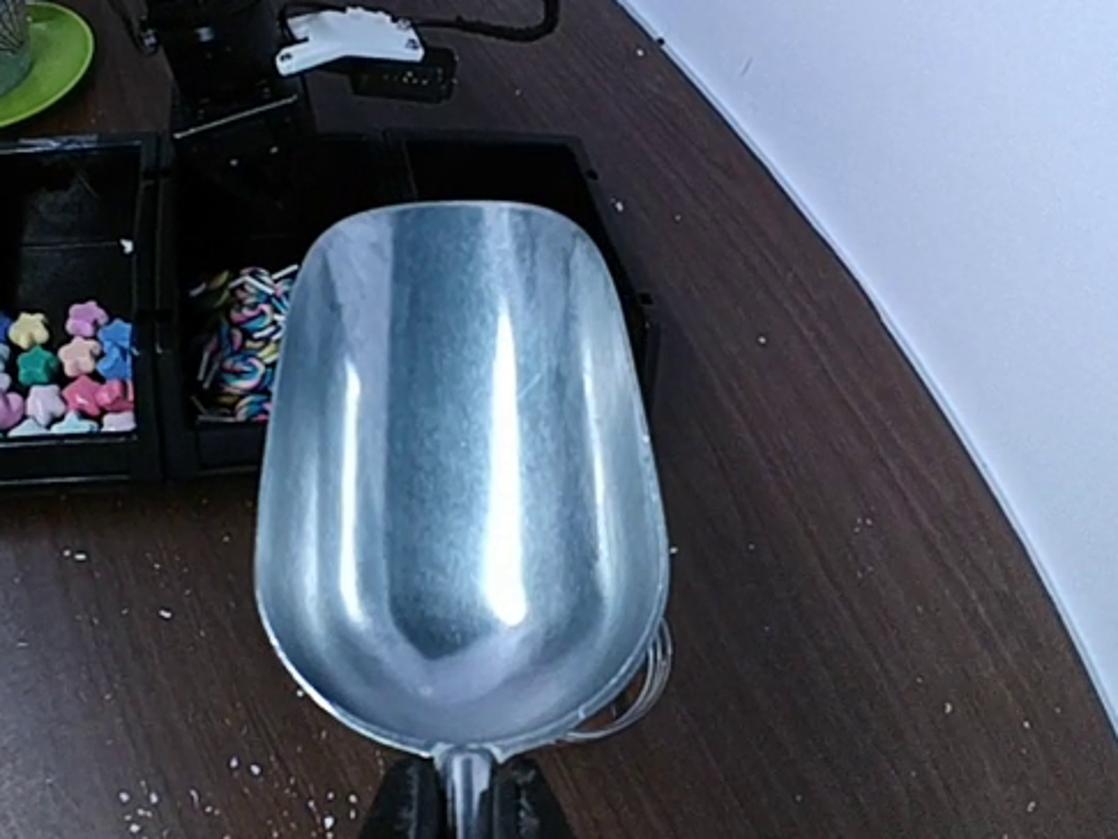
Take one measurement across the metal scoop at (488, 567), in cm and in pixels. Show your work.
Real size ≈ 5.6 cm
Opposite edges: (257, 567), (667, 567)
Size in the image = 667 - 257 = 410 px
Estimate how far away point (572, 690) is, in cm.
9.8
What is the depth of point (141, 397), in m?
0.32
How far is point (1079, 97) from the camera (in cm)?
38.4
